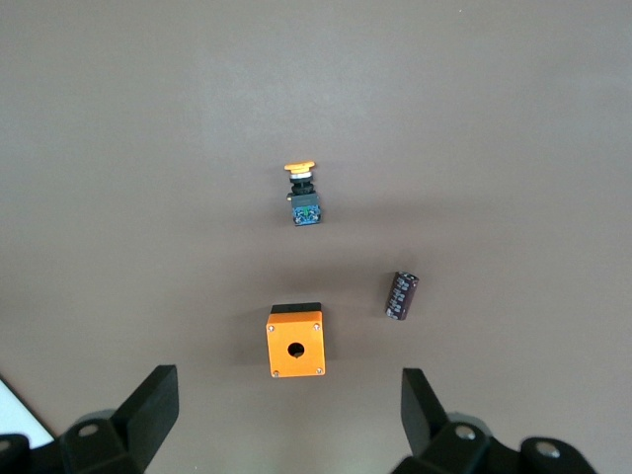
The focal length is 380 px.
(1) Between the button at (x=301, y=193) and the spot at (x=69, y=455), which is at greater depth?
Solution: the button at (x=301, y=193)
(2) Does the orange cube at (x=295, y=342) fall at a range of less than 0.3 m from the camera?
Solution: no
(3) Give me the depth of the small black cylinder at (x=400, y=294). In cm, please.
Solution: 51.9 cm
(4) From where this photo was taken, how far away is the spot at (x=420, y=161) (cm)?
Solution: 49.9 cm
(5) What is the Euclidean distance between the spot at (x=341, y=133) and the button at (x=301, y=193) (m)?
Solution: 0.092 m
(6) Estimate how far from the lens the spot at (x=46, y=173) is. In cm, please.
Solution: 50.1 cm
